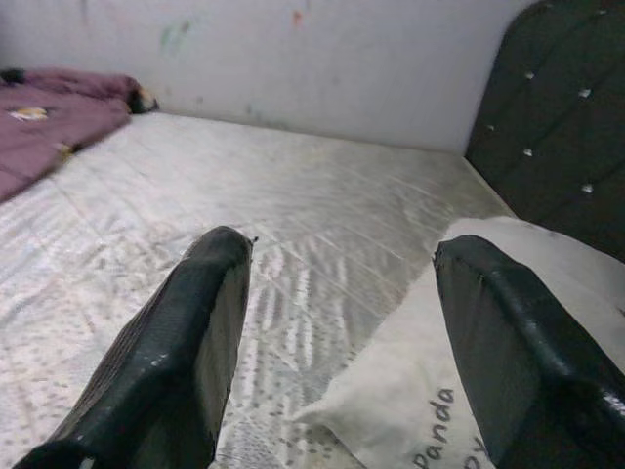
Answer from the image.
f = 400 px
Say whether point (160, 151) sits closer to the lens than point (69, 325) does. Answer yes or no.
no
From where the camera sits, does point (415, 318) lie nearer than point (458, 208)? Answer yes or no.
yes
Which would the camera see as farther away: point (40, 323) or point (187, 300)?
point (40, 323)
